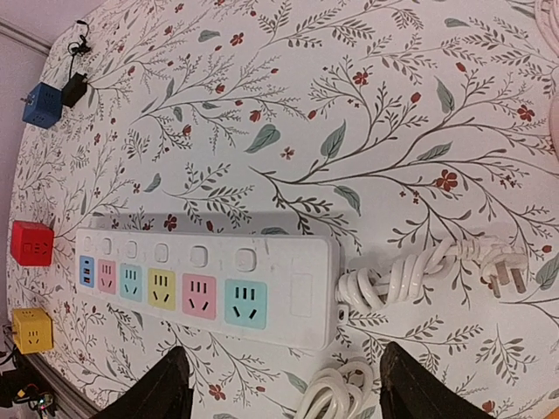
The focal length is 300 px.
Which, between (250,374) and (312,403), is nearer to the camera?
(312,403)

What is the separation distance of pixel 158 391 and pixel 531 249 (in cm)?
23.1

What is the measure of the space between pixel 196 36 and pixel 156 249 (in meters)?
0.245

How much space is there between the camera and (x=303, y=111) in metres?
0.237

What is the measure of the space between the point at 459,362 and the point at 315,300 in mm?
119

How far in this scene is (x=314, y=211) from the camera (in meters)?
0.224

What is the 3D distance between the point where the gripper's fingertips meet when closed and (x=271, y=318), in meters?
0.103

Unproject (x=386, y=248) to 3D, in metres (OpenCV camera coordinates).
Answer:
(0.074, 0.029, 0.200)

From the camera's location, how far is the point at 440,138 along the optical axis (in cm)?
19.3

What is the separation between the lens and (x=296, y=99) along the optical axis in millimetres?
241

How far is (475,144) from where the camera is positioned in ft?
0.599

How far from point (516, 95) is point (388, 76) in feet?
0.355

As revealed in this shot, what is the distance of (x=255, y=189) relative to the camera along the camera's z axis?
0.805 feet

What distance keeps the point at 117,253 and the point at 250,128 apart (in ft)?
0.579

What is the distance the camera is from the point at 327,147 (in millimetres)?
226

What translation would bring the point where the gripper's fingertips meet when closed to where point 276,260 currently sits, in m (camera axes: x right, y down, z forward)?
(-0.004, -0.017, 0.105)

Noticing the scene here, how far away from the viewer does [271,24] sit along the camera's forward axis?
0.860 feet

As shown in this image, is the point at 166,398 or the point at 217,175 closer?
the point at 166,398

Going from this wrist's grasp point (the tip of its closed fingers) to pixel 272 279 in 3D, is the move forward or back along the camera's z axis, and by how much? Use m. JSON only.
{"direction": "forward", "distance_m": 0.104}

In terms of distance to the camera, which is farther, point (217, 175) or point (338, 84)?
point (217, 175)

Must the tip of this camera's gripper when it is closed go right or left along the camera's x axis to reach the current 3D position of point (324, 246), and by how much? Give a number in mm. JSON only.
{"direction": "right", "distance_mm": 26}

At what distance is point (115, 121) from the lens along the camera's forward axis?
338 millimetres

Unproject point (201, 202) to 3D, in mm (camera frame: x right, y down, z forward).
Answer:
(-72, -5, 265)

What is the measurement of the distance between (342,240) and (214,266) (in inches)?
3.81

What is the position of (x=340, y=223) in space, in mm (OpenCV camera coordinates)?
(43, 12, 215)

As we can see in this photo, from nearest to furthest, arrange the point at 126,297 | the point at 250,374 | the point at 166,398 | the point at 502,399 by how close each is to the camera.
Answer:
the point at 166,398 < the point at 502,399 < the point at 250,374 < the point at 126,297

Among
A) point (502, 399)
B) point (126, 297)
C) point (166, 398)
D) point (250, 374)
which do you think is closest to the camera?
point (166, 398)
